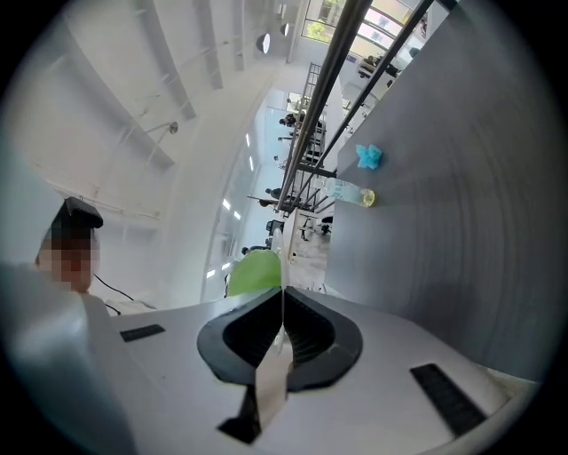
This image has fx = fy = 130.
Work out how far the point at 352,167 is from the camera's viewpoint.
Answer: About 550 mm.
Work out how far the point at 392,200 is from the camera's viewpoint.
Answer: About 306 mm.
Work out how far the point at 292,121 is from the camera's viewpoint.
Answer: About 3461 mm.
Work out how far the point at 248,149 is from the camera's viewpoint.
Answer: About 4055 mm.
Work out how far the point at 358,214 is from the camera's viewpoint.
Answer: About 457 mm.
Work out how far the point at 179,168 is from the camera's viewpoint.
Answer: About 2269 mm.
